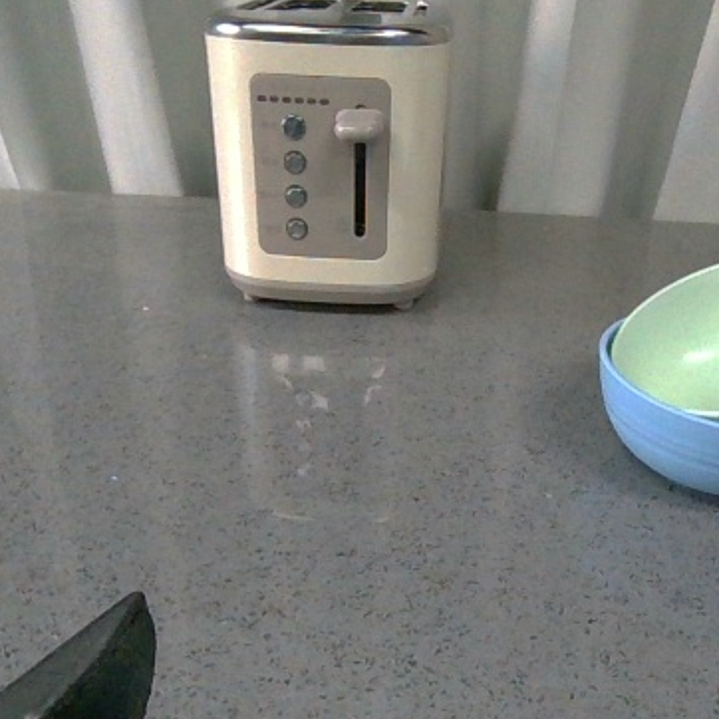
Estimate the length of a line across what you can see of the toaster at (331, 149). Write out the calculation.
Real size ~ 14.3 cm
Opposite edges: (215, 143), (441, 155)
Size in pixels = sqrt((441 - 215)**2 + (155 - 143)**2) = 226 px
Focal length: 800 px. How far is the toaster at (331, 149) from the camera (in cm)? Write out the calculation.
Depth = focal length * real size / size in pixels = 800 * 14.3 / 226 = 50.6 cm
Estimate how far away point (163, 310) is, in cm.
55.4
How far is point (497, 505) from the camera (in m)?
0.374
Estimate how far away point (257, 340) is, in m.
0.518
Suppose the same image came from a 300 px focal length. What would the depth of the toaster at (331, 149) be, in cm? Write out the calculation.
Depth = focal length * real size / size in pixels = 300 * 14.3 / 226 = 19.0 cm
